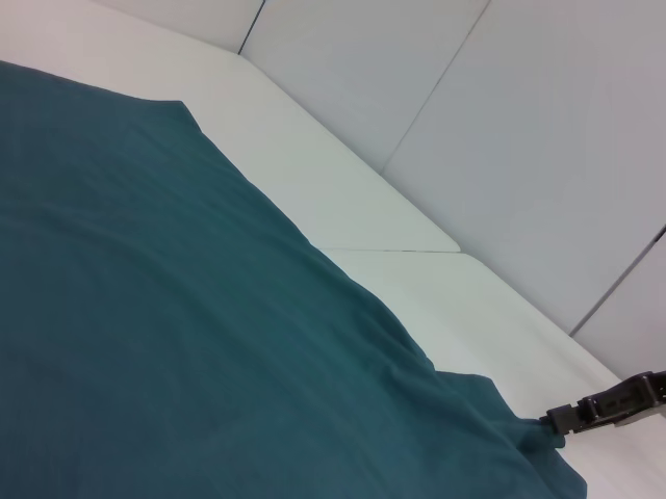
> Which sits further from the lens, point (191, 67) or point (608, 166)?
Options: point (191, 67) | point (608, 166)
point (191, 67)
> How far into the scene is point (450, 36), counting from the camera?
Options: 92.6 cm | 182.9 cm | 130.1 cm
92.6 cm
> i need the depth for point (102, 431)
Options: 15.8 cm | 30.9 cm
30.9 cm
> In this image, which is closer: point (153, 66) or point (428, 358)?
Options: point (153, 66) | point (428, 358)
point (428, 358)
